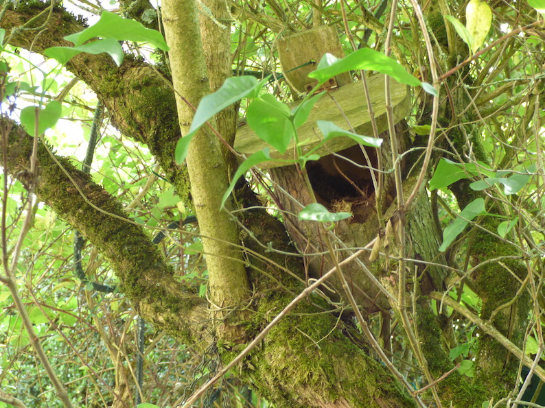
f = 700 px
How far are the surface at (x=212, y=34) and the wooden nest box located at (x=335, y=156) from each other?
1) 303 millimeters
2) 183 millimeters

2

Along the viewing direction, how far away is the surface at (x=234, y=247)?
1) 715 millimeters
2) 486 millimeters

1

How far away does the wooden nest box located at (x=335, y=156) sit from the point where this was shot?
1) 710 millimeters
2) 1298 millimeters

1

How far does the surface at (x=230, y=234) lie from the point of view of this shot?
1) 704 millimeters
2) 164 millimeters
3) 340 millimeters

1

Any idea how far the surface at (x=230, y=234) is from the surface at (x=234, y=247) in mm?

18 millimeters

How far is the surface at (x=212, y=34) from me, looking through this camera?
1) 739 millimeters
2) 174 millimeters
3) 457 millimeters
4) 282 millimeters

1

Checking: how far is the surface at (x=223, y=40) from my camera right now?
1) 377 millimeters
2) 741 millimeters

2

